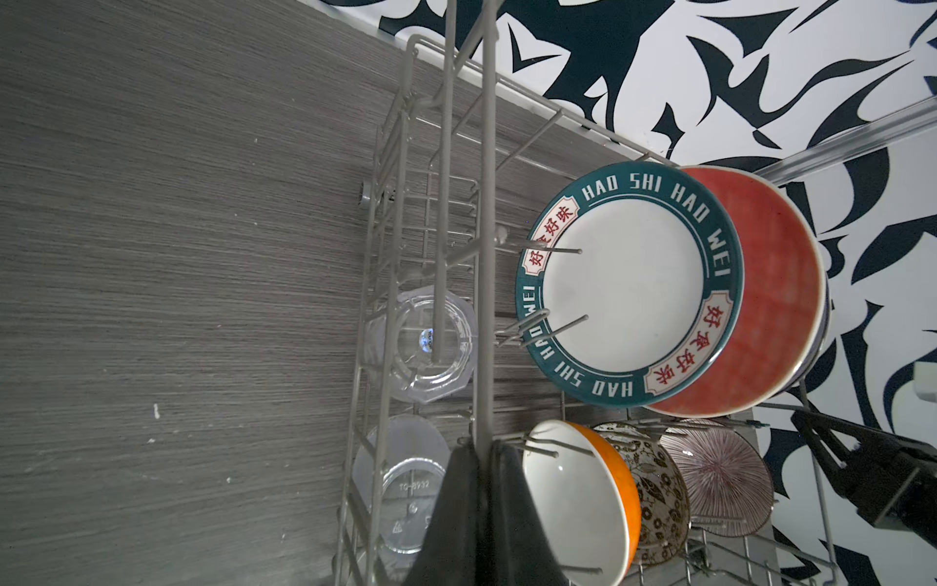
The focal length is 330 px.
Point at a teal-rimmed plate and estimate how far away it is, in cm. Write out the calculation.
Position in the image: (655, 279)
Edges: (613, 405), (646, 163)
Size in pixels = sqrt((646 - 613)**2 + (405 - 163)**2) = 244 px
Physical size ~ 19.1 cm
Depth = focal length * physical size / size in pixels = 330 * 19.1 / 244 = 25.8 cm
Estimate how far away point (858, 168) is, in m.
0.575
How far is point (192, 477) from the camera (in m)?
0.232
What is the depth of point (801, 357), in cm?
24.2
